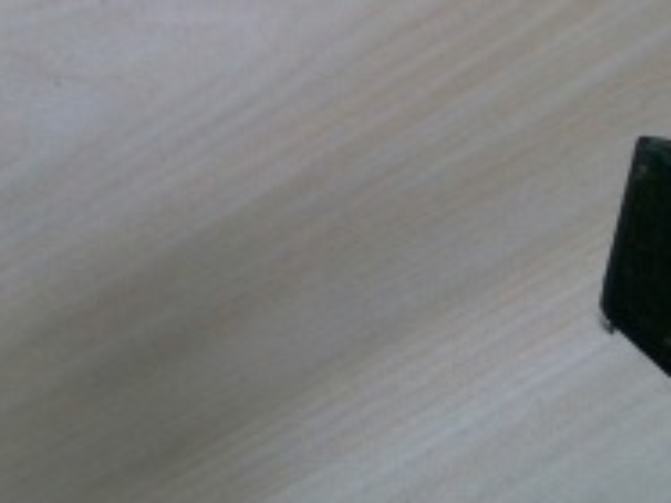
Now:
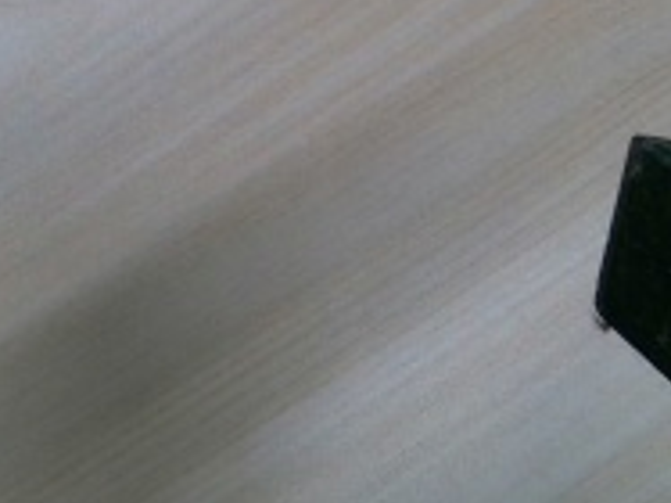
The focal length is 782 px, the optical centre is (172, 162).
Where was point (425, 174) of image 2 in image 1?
[452, 258]
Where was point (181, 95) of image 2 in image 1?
[230, 170]
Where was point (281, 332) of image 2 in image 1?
[311, 398]
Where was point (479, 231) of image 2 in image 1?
[501, 316]
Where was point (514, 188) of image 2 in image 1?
[536, 277]
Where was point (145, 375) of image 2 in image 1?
[182, 430]
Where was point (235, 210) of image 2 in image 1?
[274, 280]
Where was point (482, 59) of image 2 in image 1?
[510, 154]
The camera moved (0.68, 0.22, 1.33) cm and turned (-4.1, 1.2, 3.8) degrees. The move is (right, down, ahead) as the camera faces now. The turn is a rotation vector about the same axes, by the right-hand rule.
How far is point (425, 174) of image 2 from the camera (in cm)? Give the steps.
Same point in image 1: (452, 258)
Lens distortion: small
With the camera's turn undone = (452, 258) rotated by (4.1, -1.2, -3.8) degrees = (436, 183)
Disparity in x = 436 - 425 = 11 px
Pixels from centre = 436 - 172 = 264 px
Depth = (focal length · move right - pixels from centre · move ahead) / disparity = (782 · 0.68 - 264 · 1.33) / 11 = (531.76 - 351.12) / 11 = 180.64 / 11 = 16.4 cm
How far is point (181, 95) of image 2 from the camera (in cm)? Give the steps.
Same point in image 1: (230, 170)
Lens distortion: small
With the camera's turn undone = (230, 170) rotated by (4.1, -1.2, -3.8) degrees = (212, 111)
Disparity in x = 212 - 181 = 31 px
Pixels from centre = 212 - 172 = 40 px
Depth = (focal length · move right - pixels from centre · move ahead) / disparity = (782 · 0.68 - 40 · 1.33) / 31 = (531.76 - 53.2) / 31 = 478.56 / 31 = 15.4 cm
